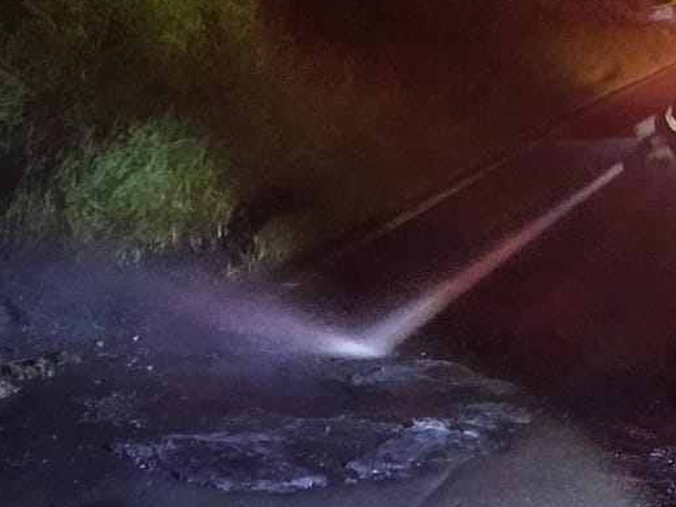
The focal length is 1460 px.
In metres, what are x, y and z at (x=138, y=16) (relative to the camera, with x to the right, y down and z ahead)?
(-1.85, -2.19, 13.37)

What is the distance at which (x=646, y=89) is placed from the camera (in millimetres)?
25292

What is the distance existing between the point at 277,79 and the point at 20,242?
5343 millimetres

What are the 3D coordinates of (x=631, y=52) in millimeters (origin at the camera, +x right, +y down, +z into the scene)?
(5805, -3999, 29346)

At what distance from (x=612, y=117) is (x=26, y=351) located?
14.4 m

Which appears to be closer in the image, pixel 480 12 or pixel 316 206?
pixel 316 206

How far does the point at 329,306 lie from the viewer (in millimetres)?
8580

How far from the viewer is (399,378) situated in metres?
6.92

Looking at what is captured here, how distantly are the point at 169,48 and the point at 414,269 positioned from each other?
4.75m

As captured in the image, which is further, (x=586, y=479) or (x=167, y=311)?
(x=167, y=311)

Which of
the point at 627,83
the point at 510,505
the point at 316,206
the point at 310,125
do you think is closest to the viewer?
the point at 510,505

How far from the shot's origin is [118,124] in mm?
11209

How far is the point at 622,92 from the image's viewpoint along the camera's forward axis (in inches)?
968

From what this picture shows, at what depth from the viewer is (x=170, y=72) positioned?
13.0 m

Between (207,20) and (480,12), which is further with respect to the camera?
(480,12)

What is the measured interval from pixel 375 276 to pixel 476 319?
54.7 inches

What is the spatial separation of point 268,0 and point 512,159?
3.73 m

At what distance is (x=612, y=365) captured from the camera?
24.0 ft

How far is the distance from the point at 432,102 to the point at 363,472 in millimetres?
12055

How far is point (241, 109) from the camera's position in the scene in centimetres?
1300

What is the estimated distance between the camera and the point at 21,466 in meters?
5.62

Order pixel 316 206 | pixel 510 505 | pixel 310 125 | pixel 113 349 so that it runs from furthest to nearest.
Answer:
pixel 310 125 → pixel 316 206 → pixel 113 349 → pixel 510 505

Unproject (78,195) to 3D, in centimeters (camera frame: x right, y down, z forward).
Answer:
(-176, -39, 980)
